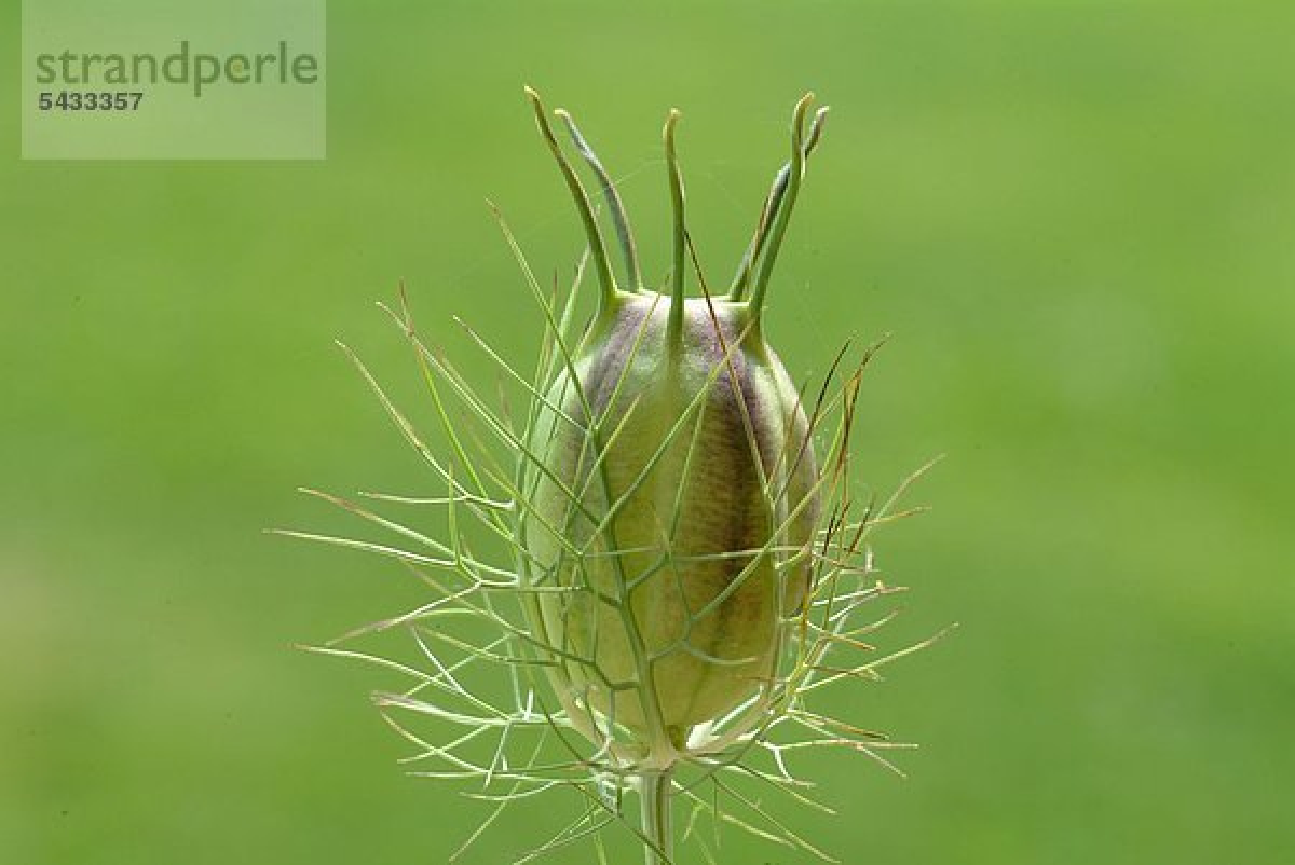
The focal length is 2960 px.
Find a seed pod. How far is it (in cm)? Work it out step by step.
Location: (670, 482)
Edges: (657, 753), (676, 119)
Size in the image = sqrt((676 - 657)^2 + (753 - 119)^2) = 634 px
Physical size ≈ 4.1 cm
Distance from the camera = focal length * physical size / size in the image = 2960 * 4.1 / 634 = 19.1 cm
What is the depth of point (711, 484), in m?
0.19
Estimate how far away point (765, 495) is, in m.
0.19
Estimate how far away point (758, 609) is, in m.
0.19
